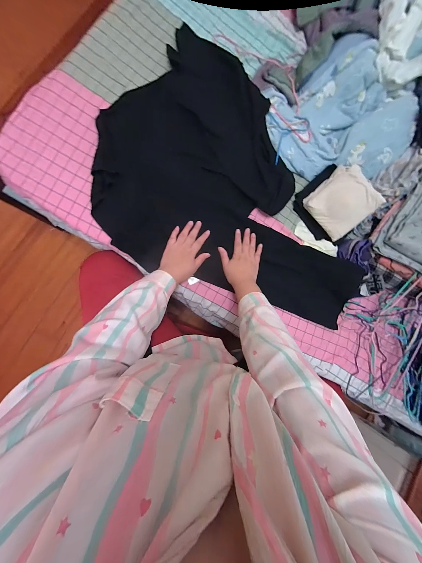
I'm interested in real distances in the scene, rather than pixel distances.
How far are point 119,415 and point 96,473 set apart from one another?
0.182 feet

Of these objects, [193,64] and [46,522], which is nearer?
[46,522]

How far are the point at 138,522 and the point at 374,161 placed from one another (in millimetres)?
900

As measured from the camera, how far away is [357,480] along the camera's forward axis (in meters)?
0.199

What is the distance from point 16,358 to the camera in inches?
36.61

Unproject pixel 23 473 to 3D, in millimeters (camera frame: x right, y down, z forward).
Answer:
(-146, 149, 154)

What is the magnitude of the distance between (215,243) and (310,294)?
0.353 m

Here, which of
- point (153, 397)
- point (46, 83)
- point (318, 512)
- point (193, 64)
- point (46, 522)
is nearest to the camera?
point (46, 522)

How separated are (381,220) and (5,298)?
1553 millimetres

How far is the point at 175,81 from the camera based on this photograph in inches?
22.13

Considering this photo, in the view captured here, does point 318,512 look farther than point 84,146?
No

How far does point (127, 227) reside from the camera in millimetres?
528

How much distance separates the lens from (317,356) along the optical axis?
62.1cm

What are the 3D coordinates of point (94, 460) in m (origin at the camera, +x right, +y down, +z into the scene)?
(-0.105, 0.161, 0.178)

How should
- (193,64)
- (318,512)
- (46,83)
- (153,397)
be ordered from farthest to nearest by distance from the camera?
1. (193,64)
2. (46,83)
3. (153,397)
4. (318,512)

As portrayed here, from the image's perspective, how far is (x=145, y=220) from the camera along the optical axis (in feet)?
1.757

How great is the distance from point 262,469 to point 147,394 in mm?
146

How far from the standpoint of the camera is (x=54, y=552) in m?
0.127

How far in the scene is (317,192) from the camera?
23.23 inches

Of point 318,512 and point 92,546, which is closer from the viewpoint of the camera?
point 92,546

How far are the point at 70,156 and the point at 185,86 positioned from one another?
375 mm

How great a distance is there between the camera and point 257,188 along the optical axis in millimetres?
586

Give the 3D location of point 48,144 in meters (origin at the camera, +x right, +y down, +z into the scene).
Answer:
(-0.409, -0.346, 0.500)
